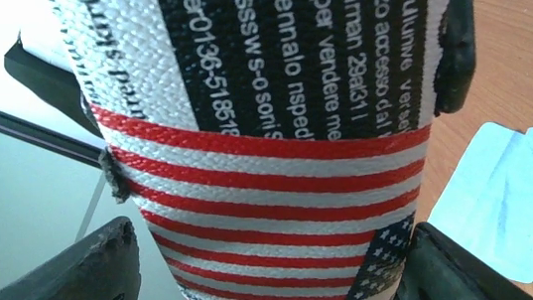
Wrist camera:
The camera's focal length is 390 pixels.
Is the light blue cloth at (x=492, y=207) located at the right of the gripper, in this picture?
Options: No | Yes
Yes
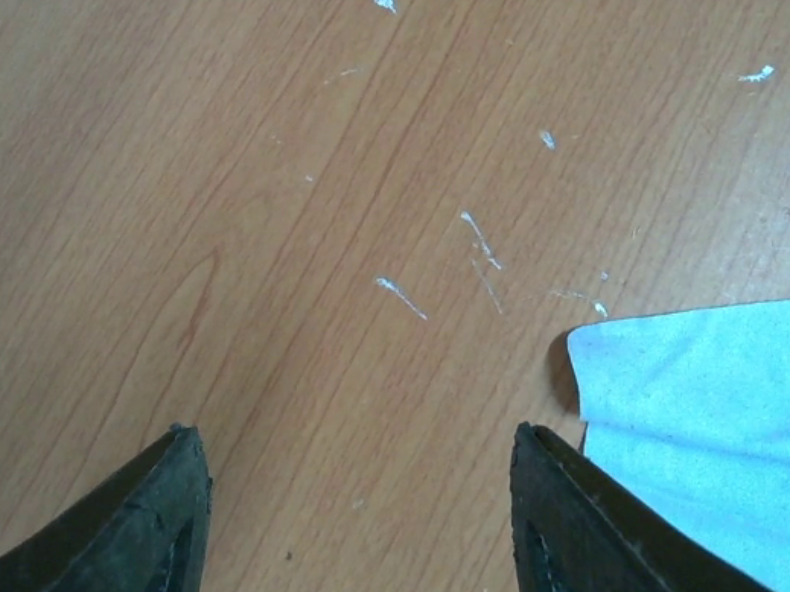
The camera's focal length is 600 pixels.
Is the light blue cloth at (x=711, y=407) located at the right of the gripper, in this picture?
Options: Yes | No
Yes
